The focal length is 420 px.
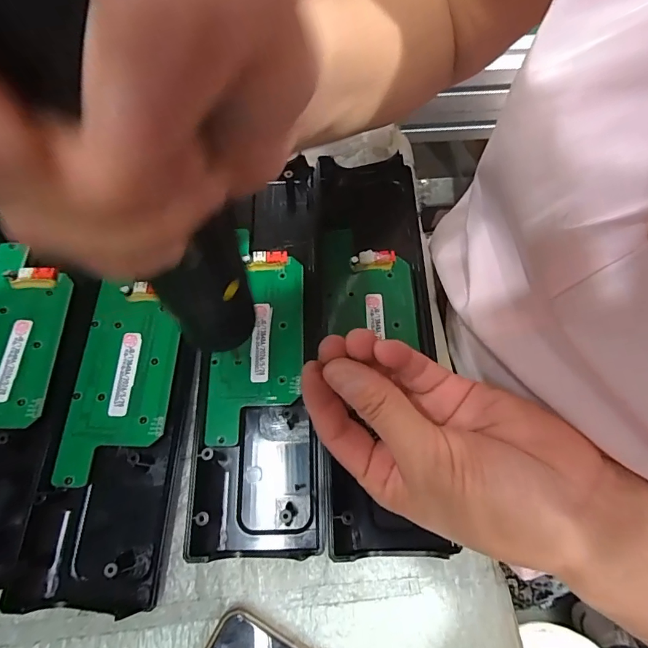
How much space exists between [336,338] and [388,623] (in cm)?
15.1

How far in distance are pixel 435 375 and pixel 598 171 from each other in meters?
0.10

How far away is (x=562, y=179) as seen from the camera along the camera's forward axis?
135 mm

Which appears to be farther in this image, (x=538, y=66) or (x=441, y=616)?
(x=441, y=616)

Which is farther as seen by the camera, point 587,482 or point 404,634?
point 404,634

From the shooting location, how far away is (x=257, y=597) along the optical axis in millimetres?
216

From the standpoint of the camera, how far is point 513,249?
0.695ft

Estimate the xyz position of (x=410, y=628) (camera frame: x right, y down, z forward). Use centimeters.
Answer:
(4.4, 15.2, 21.2)

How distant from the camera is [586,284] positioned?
0.458ft

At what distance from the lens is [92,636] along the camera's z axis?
0.684 ft

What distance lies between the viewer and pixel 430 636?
21.0cm

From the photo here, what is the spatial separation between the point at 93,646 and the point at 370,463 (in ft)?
0.54

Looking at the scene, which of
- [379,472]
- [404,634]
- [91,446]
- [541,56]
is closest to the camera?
[541,56]

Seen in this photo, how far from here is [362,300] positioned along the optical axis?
0.27 m

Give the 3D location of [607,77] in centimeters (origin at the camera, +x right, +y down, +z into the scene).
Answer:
(8.0, -7.0, 11.9)

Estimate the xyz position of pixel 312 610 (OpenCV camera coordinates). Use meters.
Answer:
(-0.006, 0.145, 0.214)

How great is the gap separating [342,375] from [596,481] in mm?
102

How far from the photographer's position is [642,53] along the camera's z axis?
0.367 feet

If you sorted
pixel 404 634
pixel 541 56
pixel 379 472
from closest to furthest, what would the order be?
pixel 541 56
pixel 379 472
pixel 404 634

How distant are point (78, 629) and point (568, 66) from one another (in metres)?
0.32

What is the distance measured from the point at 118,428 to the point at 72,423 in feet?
0.08

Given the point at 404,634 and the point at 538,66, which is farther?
the point at 404,634

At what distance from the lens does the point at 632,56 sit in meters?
0.11
